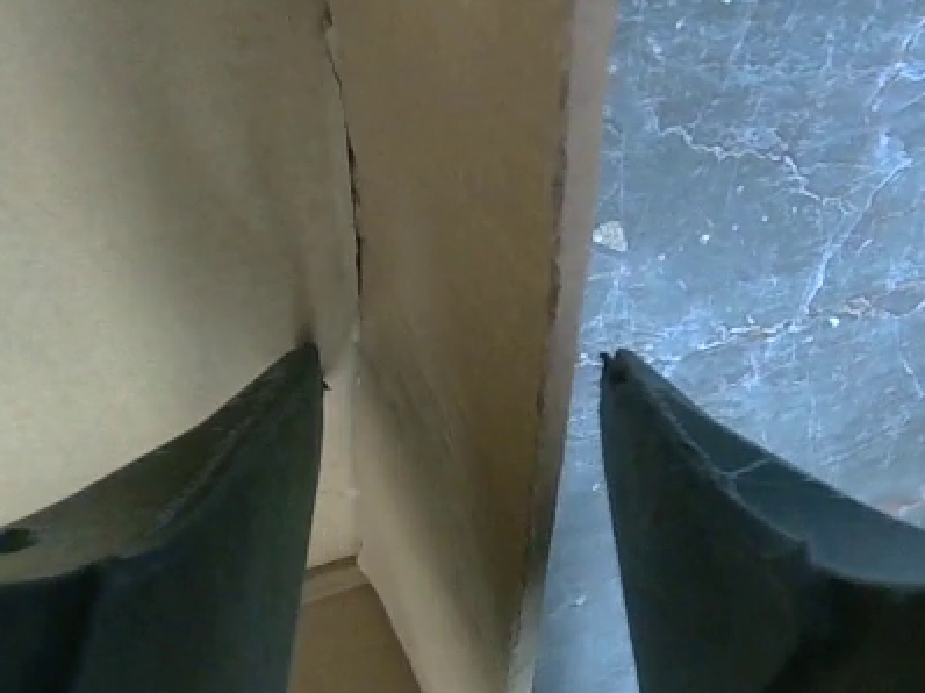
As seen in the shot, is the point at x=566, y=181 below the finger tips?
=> no
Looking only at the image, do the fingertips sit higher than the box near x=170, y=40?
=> no
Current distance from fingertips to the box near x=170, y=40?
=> 7 cm
